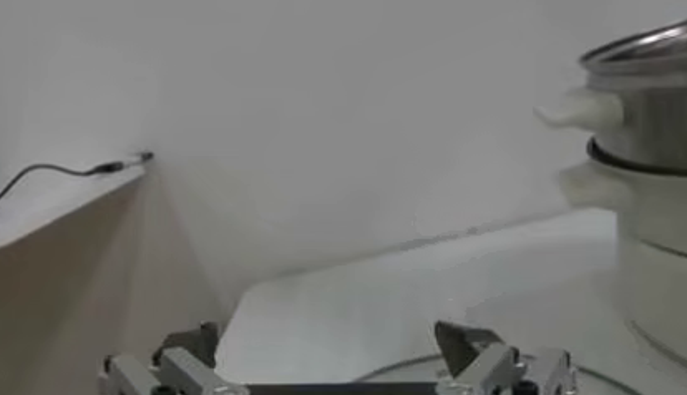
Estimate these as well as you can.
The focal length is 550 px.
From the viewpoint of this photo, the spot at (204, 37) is 71.2 cm away.
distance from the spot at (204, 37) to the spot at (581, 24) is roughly 47.4 cm
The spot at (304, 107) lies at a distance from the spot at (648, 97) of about 44.7 cm.
